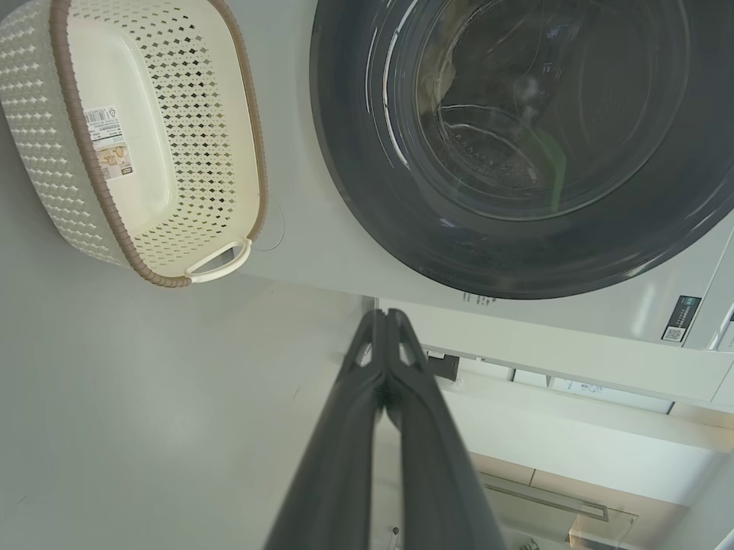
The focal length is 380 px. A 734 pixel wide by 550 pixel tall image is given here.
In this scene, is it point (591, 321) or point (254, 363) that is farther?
point (254, 363)

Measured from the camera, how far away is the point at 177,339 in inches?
22.40

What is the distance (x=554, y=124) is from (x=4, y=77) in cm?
51.2

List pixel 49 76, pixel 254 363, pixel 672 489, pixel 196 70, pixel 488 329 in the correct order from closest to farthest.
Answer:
pixel 49 76 → pixel 196 70 → pixel 254 363 → pixel 488 329 → pixel 672 489

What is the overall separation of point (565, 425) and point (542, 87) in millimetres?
3471

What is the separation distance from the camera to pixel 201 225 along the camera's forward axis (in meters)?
0.49

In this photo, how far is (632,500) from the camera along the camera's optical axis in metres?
3.22

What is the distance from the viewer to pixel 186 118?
0.47 metres

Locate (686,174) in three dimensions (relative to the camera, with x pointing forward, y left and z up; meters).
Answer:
(0.338, -0.314, 0.099)

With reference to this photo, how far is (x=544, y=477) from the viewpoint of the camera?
3513mm

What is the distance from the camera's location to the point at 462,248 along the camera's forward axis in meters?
0.45

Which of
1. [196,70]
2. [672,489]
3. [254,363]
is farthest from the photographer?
[672,489]

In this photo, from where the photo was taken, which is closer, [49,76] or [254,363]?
[49,76]

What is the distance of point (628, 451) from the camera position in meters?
3.02

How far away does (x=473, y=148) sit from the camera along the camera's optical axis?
44.4 centimetres

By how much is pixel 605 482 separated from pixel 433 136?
4.07 m

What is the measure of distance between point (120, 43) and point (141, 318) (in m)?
0.33

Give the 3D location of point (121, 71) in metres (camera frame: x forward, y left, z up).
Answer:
(0.419, 0.280, 0.233)

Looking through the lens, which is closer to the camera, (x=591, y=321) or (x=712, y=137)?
(x=712, y=137)

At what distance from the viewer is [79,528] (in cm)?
45.1

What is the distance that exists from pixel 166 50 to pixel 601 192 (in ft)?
1.69

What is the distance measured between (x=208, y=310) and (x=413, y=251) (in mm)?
368

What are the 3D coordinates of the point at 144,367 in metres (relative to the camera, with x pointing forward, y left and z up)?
(0.519, 0.304, -0.128)
